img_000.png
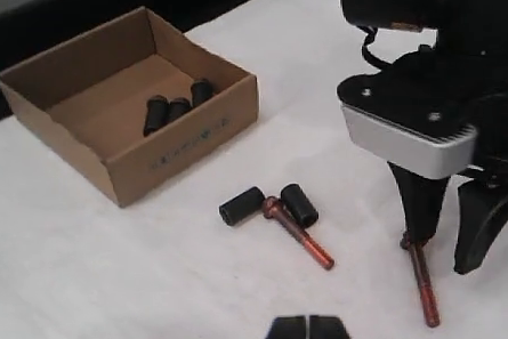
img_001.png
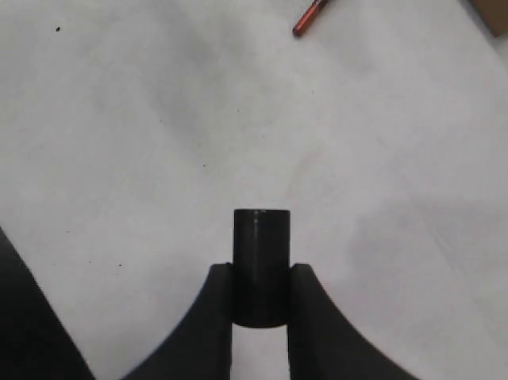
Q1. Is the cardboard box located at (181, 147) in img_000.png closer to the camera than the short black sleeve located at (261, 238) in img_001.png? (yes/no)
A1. No.

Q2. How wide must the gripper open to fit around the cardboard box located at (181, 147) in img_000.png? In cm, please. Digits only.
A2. 15.2

